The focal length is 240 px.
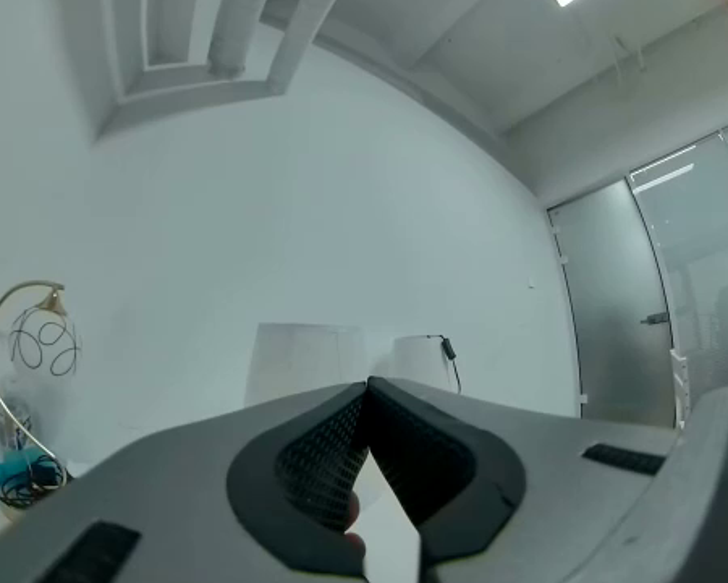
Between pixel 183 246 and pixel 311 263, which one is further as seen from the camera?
pixel 311 263

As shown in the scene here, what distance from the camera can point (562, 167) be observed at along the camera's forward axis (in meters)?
1.878

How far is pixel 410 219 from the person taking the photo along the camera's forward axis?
37.83 inches

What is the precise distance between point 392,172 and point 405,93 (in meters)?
0.726

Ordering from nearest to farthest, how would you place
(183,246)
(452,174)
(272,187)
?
(183,246) → (272,187) → (452,174)

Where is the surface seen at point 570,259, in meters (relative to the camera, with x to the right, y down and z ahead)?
(2.133, -0.272, 2.045)

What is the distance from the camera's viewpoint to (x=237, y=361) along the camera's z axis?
55.5 centimetres

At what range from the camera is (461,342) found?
3.300ft

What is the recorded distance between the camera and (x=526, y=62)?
4.584ft

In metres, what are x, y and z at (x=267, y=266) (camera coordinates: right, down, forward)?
(-0.259, -0.064, 0.634)

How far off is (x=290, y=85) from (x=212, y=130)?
1.330 feet

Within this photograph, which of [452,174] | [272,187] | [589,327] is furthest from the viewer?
[589,327]

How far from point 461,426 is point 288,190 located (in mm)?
766

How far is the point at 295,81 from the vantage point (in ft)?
2.507

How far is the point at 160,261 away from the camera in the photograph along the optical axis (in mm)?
492

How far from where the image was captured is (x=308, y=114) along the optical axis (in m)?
0.775

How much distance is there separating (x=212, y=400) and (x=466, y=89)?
294.3 centimetres

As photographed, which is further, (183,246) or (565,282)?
(565,282)

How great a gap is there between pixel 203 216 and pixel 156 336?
0.316 m

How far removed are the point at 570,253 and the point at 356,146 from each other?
2.478 m

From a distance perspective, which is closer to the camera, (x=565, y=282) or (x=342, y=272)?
(x=342, y=272)

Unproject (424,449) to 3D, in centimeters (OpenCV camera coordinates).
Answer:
(2.0, 5.4, 7.6)

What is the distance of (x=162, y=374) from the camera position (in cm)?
46.0
